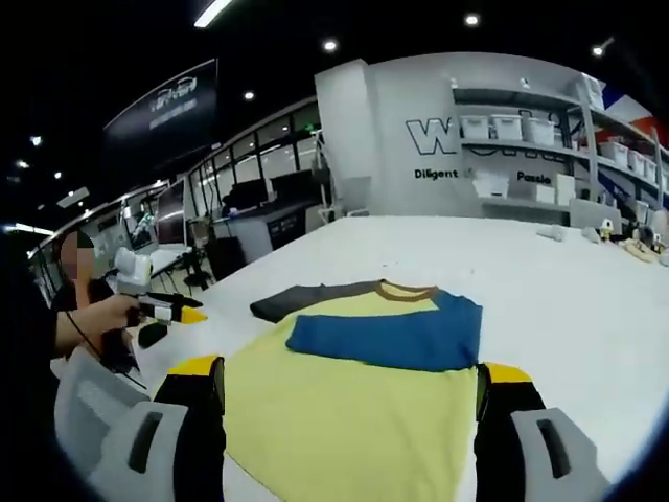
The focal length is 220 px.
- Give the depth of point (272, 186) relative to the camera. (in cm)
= 379.8
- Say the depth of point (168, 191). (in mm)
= 609
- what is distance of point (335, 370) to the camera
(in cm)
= 28.0
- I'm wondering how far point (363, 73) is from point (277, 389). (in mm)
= 2960
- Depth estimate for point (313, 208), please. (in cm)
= 255.5
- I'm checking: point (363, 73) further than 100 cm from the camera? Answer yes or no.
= Yes
